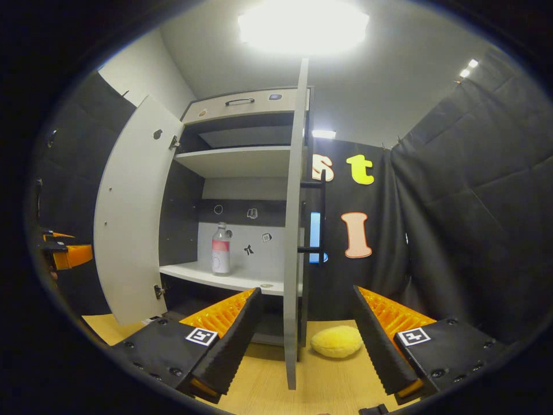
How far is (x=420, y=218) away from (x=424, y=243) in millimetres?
173

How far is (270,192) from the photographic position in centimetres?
82.5

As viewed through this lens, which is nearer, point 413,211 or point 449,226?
point 449,226

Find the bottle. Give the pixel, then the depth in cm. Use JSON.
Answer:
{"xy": [221, 249], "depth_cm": 58.5}

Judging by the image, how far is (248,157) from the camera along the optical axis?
2.016 feet

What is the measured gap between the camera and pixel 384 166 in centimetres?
117.0

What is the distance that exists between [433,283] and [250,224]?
1012mm

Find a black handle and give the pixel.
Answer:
(323,218)

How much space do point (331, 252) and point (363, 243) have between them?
0.691 ft

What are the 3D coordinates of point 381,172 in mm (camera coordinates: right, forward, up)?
(749, 1152, 295)

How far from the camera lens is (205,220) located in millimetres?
827

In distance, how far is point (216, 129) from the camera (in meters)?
0.71

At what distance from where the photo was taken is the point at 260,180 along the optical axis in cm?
84.1

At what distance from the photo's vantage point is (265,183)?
0.83 m

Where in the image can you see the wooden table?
(261, 386)

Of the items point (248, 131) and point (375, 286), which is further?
point (375, 286)

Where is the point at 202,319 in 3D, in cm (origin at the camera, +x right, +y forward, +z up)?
(-5.0, 8.7, -7.6)

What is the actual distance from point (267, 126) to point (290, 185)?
1.839 ft

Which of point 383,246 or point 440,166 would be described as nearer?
point 440,166

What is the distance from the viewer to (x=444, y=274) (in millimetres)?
569
